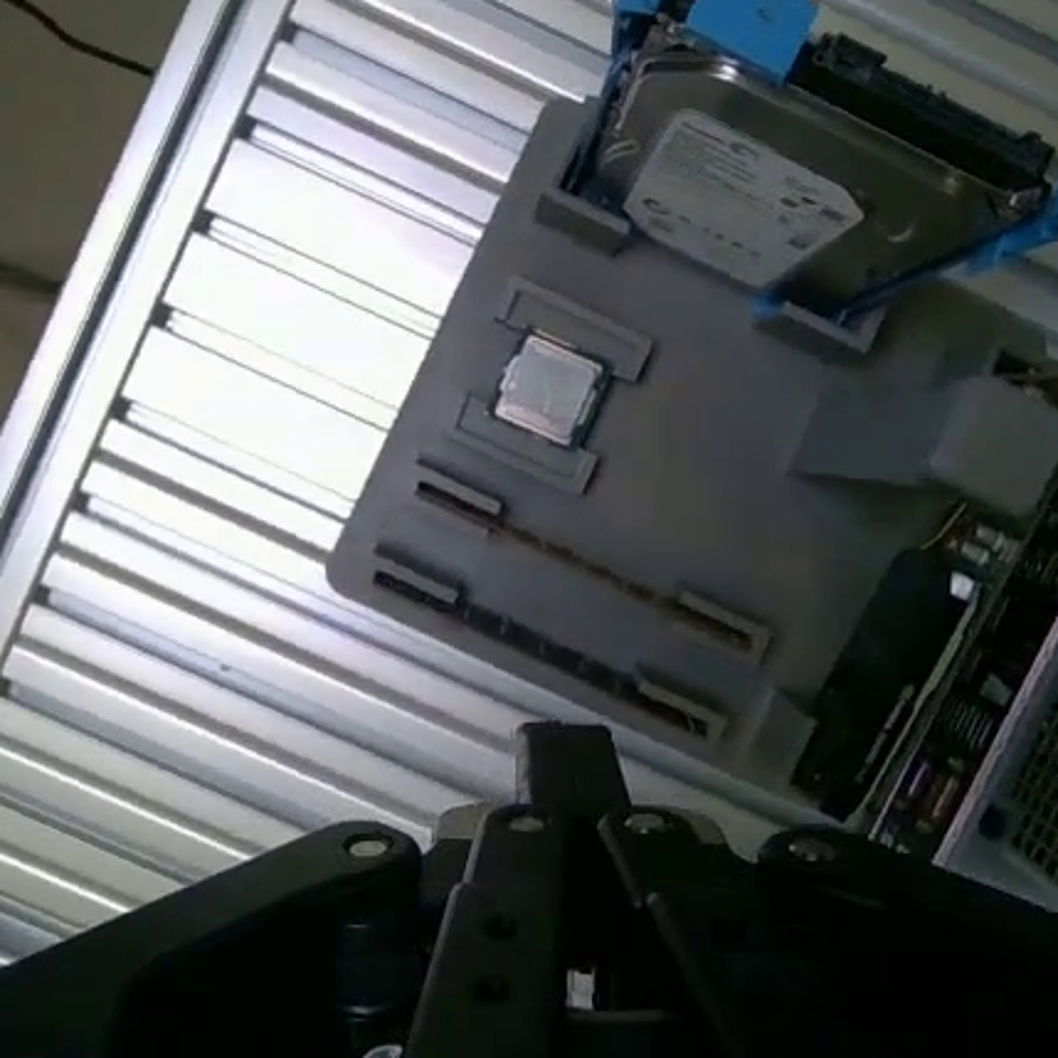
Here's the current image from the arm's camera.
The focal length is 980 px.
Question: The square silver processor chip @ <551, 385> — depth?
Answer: Approximately 35.8 centimeters.

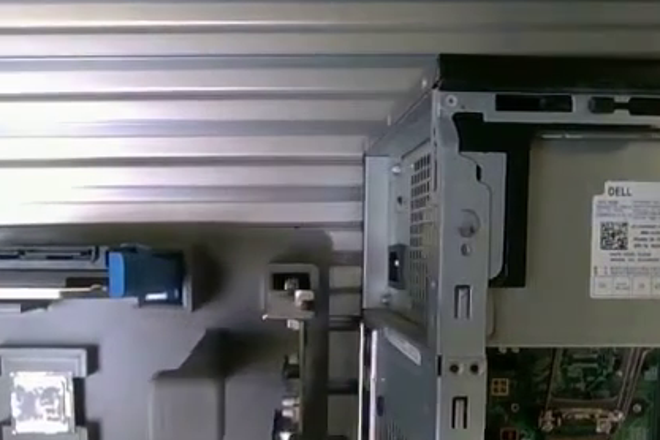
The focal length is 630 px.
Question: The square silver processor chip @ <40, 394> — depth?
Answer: Approximately 36.5 centimeters.

